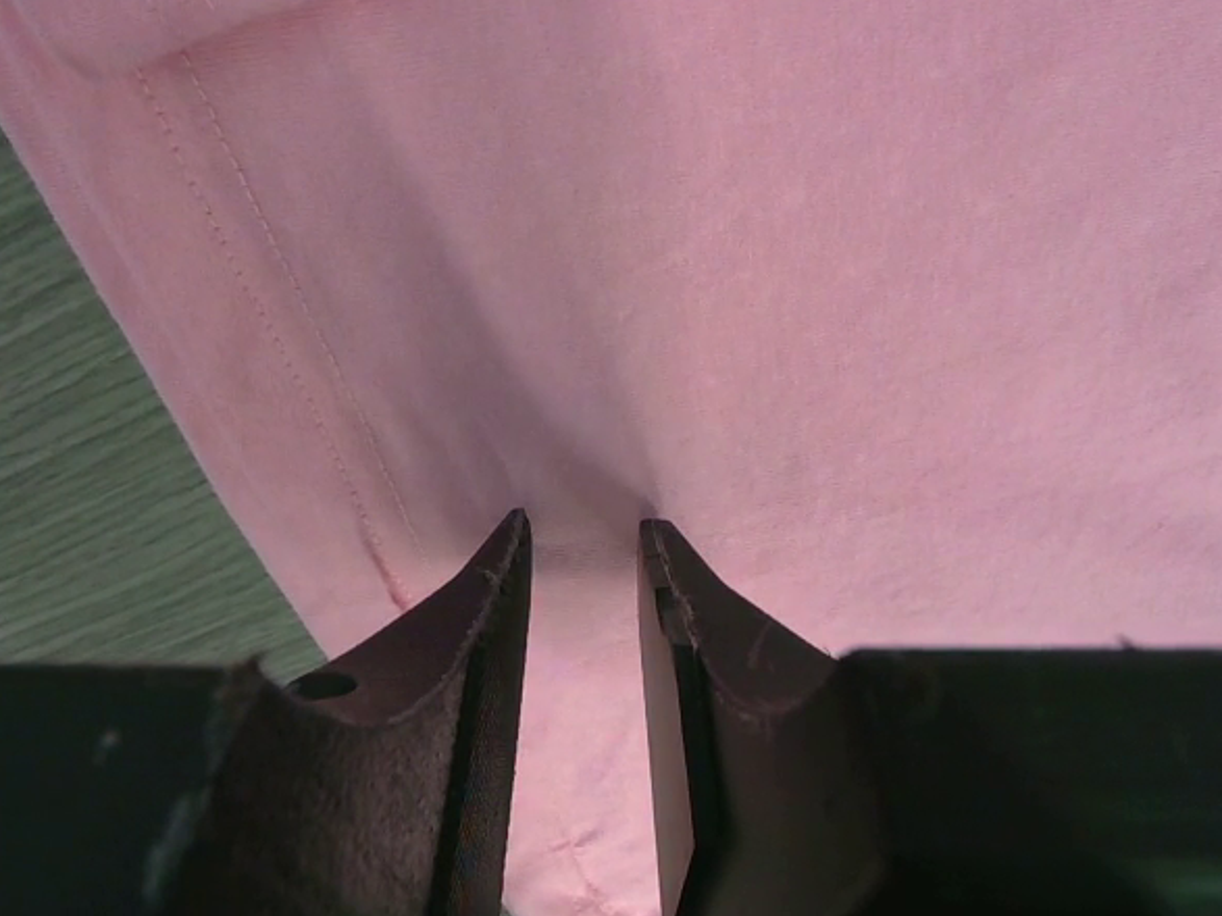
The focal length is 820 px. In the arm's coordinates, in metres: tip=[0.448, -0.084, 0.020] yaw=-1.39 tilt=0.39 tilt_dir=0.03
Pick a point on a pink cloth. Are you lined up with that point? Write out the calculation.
Pink cloth: pixel (835, 246)
Where the gripper would land: (588, 513)
Offset right in the picture ~ 0.041 m
Offset up in the picture ~ 0.050 m
Picture right, in the arm's axes = (cos(yaw), sin(yaw)) = (cos(-1.39), sin(-1.39)) = (0.180, -0.984)
Picture up, in the arm's axes = (-sin(yaw), cos(yaw)) = (0.984, 0.180)
Move = offset right * picture right + offset up * picture up = 0.041 * (0.180, -0.984) + 0.050 * (0.984, 0.180) = (0.057, -0.031) m
Target = tip + move = (0.448, -0.084) + (0.057, -0.031) = (0.505, -0.115) m
Length of the move = sqrt(0.057**2 + (-0.031)**2) = 0.065 m
Lined up (within 0.02 m)? 0.065 >= 0.02, so no
